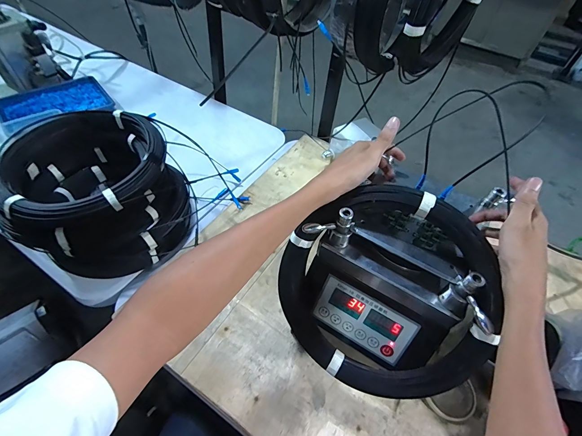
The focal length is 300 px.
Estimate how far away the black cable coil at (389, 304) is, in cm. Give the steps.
Edge pixels: (277, 291), (502, 291)
True size ≈ 31.1 cm
Size in the image = 502 - 277 = 225 px
Distance from the camera = focal length × true size / size in the image = 300 × 31.1 / 225 = 41.5 cm
